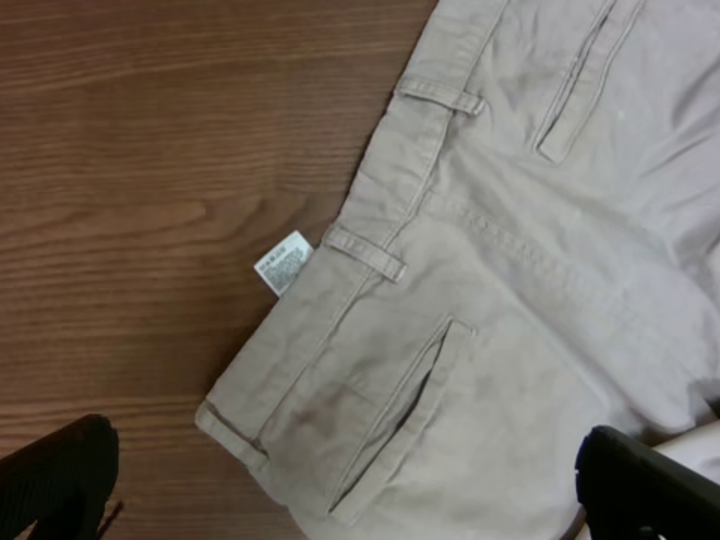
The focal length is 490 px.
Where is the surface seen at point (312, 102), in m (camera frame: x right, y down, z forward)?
(-0.031, -0.108, 0.315)

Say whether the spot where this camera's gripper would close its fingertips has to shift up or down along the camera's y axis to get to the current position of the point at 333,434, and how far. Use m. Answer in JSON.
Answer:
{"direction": "down", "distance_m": 0.071}

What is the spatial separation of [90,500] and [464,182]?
27.6cm

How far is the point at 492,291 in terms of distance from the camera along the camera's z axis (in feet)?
1.035

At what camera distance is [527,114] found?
0.318 m

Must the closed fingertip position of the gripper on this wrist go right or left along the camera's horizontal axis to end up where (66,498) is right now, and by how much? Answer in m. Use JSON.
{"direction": "left", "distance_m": 0.046}

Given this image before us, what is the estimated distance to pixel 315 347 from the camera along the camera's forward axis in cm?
31.3

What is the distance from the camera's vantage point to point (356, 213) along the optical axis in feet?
1.032

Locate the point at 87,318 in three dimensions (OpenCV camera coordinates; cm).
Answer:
(-17.6, 3.1, 31.0)

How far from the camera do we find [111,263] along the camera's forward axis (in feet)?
1.020

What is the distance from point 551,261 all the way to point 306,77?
19.8 cm

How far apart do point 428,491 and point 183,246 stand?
0.729 feet

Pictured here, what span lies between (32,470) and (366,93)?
0.290 meters

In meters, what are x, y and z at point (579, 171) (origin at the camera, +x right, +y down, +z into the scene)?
(0.143, -0.064, 0.318)

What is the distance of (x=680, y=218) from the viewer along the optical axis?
0.318 metres

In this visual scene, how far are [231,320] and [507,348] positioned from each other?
178mm

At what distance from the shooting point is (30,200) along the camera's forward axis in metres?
0.310

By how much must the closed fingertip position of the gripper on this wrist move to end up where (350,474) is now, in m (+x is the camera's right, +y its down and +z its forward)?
(-0.004, 0.097, 0.216)

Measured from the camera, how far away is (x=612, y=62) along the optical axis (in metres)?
0.319

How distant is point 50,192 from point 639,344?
1.291 ft

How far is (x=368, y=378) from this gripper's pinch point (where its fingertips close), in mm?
221

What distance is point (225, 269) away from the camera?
312 mm
